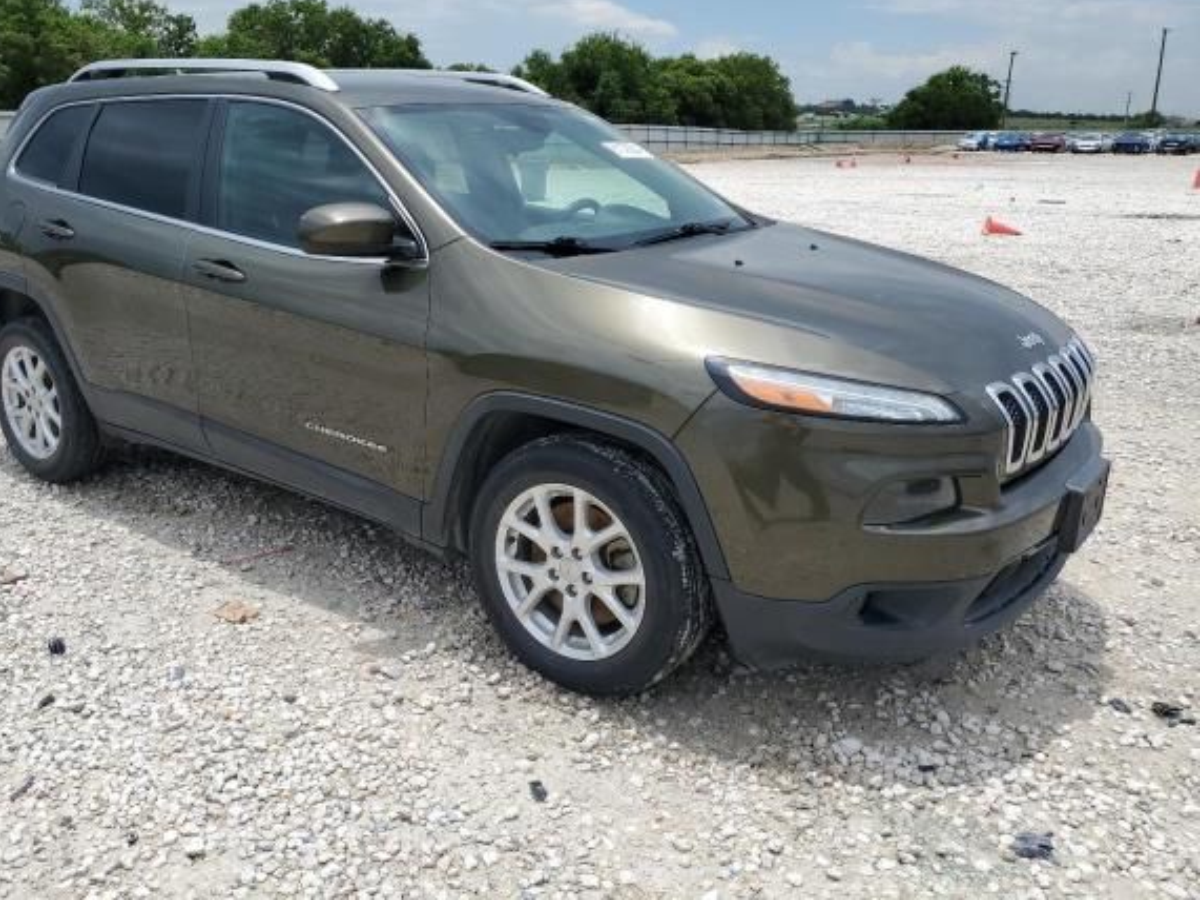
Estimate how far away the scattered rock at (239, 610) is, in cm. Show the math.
Endpoints: (215, 610), (258, 615)
Real span ≈ 15.6 cm
Apparent span = √((258 − 215)² + (615 − 610)²) = 43 px
Focal length ≈ 1160 px
Depth = focal length × real span / apparent span = 1160 × 15.6 / 43 = 420.8 cm
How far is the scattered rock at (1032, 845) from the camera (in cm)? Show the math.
Endpoints: (1010, 846), (1054, 848)
Real span ≈ 11.0 cm
Apparent span = √((1054 − 1010)² + (848 − 846)²) = 44 px
Depth = focal length × real span / apparent span = 1160 × 11.0 / 44 = 290.0 cm
